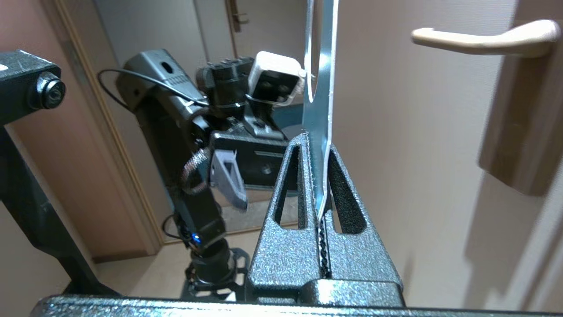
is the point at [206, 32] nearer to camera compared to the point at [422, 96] No.
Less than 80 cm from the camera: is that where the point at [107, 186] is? No.
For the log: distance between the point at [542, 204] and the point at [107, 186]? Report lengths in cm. 147.0
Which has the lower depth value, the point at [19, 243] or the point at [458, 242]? point at [458, 242]
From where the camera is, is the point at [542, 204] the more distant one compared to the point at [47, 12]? No.
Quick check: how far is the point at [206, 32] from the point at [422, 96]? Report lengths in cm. 275.7
